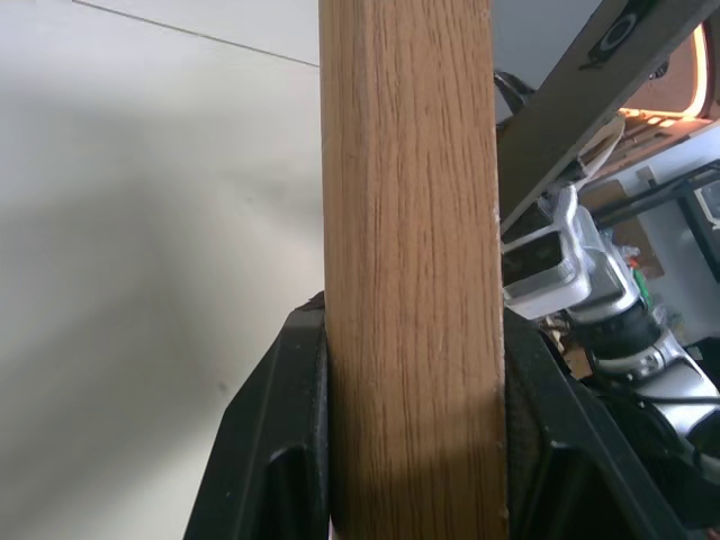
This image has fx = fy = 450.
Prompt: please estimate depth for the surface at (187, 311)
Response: roughly 21.0 cm

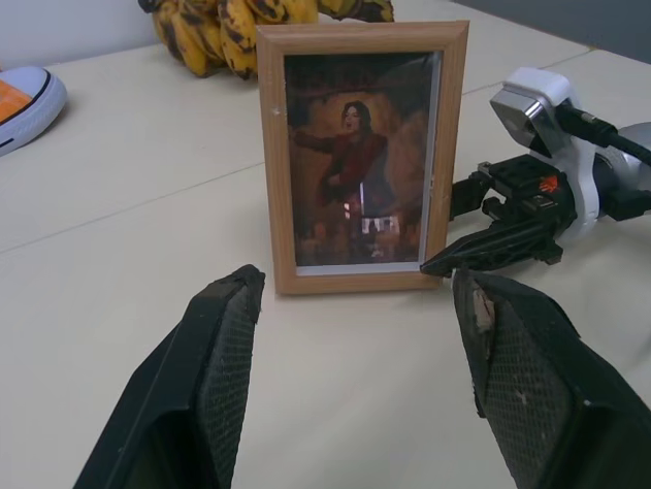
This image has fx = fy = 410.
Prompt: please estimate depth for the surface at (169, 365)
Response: roughly 6.4 cm

